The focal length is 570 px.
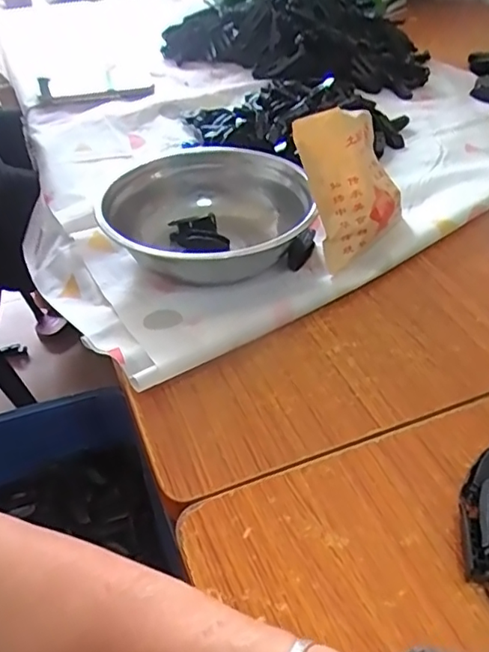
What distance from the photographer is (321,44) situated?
0.879 meters

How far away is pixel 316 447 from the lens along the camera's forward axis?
0.400 m

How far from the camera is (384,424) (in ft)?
1.362

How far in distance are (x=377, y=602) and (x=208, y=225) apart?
0.381 metres

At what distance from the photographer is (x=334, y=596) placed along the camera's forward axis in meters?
0.329

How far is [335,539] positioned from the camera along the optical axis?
0.352m

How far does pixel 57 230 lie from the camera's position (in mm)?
593

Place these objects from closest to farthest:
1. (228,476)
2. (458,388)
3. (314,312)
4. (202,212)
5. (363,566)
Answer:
(363,566) < (228,476) < (458,388) < (314,312) < (202,212)

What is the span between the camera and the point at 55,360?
1240mm

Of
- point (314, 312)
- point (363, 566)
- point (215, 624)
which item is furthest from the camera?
point (314, 312)

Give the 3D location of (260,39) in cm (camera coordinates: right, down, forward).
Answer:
(2.6, -46.7, 92.6)

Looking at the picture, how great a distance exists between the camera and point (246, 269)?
49.9 cm

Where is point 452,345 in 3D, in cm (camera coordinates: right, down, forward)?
(17.4, 1.7, 47.6)

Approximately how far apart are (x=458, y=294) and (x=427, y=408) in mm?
142

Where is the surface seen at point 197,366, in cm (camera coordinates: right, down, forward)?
(-3.7, 3.1, 44.5)

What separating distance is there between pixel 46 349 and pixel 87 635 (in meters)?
1.070

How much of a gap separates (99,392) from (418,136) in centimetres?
55.7

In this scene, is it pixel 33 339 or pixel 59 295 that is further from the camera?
pixel 33 339

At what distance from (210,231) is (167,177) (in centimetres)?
7.8

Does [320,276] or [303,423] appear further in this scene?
[320,276]

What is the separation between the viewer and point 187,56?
3.068 feet

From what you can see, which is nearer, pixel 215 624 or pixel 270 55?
pixel 215 624

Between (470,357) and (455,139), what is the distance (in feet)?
1.283
